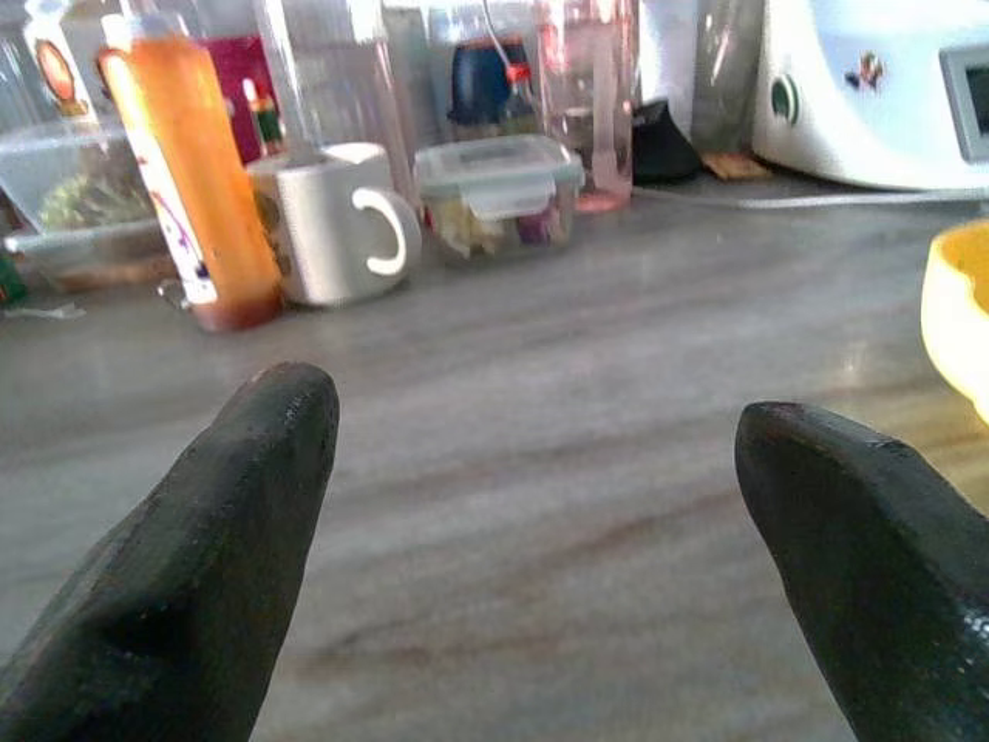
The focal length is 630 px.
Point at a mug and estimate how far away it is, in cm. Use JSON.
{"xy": [345, 238], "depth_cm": 36.4}
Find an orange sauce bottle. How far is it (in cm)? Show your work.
Position in the image: (159, 76)
Endpoints: (145, 184), (237, 150)
Size in pixels = √((237 - 145)² + (184 - 150)²) = 98 px
True size ≈ 5.0 cm
Depth = focal length · true size / size in pixels = 630 · 5.0 / 98 = 32.1 cm
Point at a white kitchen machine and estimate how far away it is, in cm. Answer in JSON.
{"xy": [873, 85], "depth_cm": 42.4}
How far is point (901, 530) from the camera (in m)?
0.063
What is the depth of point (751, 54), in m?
0.594
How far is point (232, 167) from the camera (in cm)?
34.3
